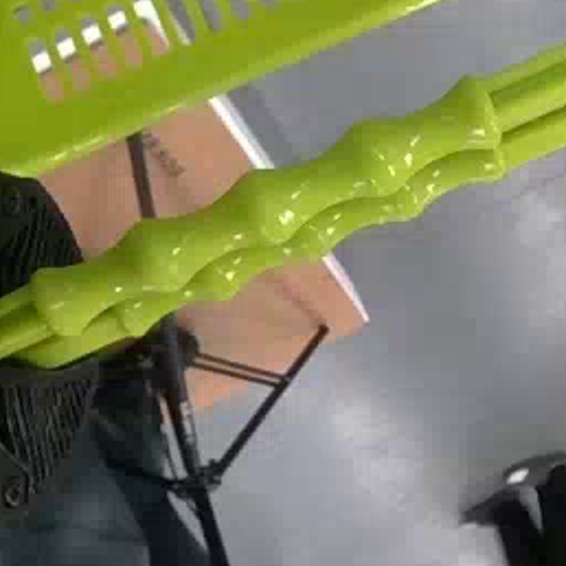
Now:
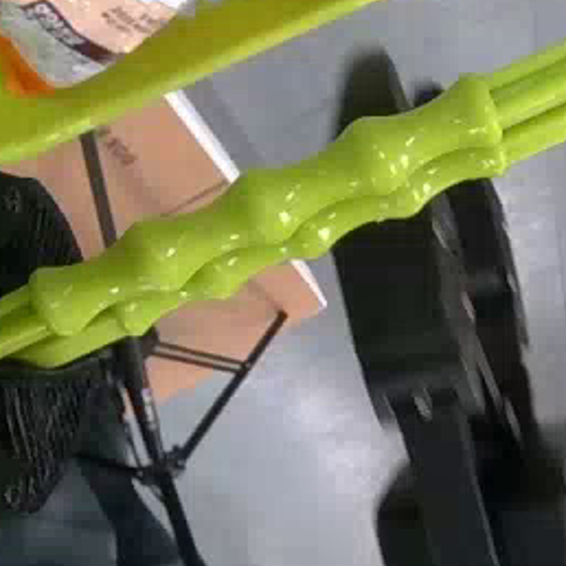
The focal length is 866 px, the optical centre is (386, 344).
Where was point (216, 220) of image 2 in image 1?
moved
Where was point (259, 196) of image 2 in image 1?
moved
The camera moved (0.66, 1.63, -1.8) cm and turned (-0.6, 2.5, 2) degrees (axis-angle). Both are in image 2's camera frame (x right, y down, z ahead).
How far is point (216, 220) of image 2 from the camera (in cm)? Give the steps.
Same point in image 1: it moved, so can't triangulate
Depth ≈ 15.0 cm
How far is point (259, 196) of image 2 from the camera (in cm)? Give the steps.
Same point in image 1: it moved, so can't triangulate
Depth ≈ 14.8 cm
